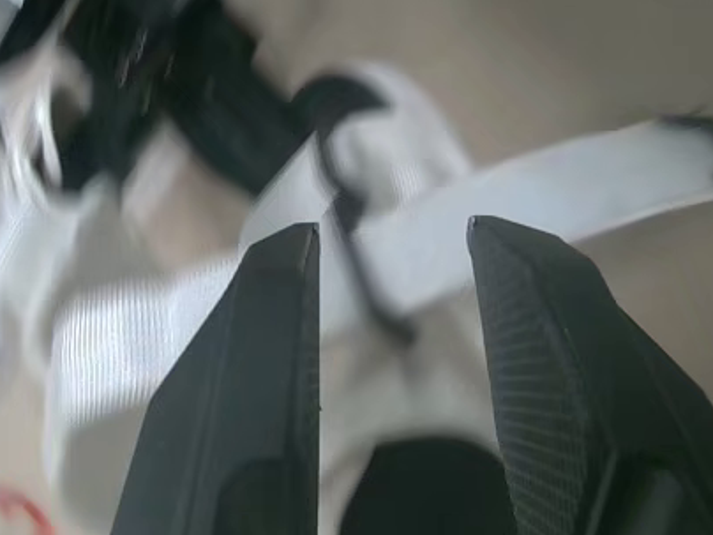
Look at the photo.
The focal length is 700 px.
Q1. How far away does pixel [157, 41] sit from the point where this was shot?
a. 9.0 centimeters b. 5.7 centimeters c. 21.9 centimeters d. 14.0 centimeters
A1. c

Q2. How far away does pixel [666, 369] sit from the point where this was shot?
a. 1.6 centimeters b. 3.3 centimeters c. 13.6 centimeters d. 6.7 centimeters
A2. d

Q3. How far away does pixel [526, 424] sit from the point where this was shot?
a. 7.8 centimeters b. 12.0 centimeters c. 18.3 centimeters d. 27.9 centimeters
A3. a

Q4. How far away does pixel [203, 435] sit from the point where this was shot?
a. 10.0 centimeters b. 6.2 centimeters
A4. b

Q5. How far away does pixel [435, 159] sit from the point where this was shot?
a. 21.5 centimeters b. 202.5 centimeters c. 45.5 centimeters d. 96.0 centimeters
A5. a

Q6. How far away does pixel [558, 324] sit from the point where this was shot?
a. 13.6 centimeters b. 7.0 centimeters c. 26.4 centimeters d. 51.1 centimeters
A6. b

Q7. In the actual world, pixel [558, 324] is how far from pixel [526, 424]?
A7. 1.4 centimeters

